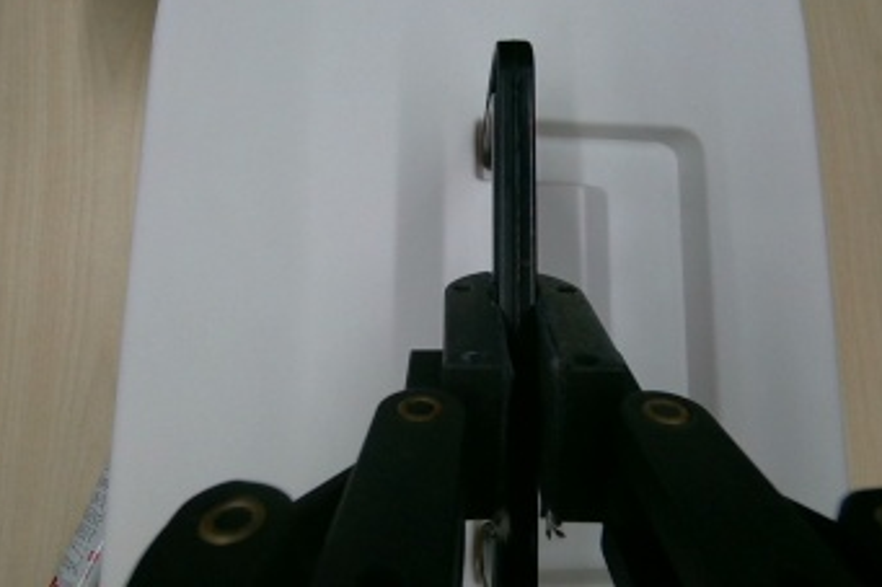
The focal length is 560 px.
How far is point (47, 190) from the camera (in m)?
0.277
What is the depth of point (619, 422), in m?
0.070
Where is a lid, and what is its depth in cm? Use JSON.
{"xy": [293, 226], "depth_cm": 11.6}
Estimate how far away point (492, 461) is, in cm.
7.5
